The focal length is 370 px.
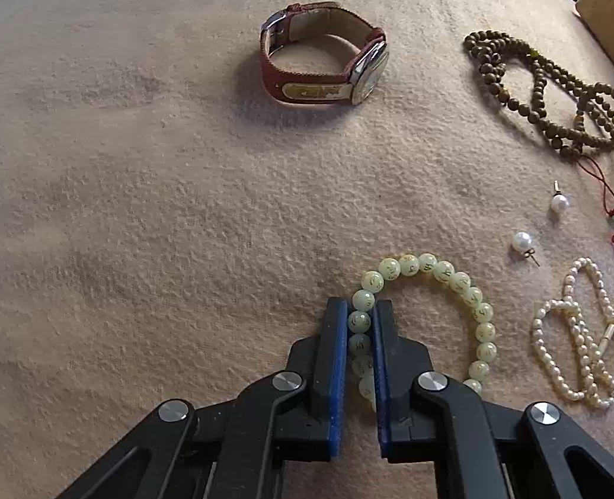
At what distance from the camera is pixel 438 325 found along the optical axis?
0.125 meters

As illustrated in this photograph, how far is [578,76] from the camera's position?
0.187m

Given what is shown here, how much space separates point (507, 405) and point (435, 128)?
0.124 metres

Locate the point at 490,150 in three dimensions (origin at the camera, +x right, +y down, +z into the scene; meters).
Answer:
(0.085, -0.046, 0.151)

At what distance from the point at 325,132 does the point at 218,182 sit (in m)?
0.049

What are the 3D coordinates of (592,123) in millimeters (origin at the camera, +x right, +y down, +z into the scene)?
(180, -78, 170)

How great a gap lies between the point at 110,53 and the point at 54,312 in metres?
0.128

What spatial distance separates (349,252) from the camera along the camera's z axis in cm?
13.0

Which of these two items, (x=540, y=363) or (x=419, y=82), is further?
(x=419, y=82)

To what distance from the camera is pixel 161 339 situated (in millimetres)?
115

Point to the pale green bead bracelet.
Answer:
(438, 312)

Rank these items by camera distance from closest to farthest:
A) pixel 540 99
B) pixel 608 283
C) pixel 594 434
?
1. pixel 594 434
2. pixel 608 283
3. pixel 540 99

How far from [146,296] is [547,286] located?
15.9 centimetres

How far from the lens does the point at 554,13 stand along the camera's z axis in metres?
0.218

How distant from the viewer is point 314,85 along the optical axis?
136 millimetres

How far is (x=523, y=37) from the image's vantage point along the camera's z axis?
19.2 cm

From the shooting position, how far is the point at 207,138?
5.48 inches

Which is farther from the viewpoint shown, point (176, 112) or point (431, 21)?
point (431, 21)
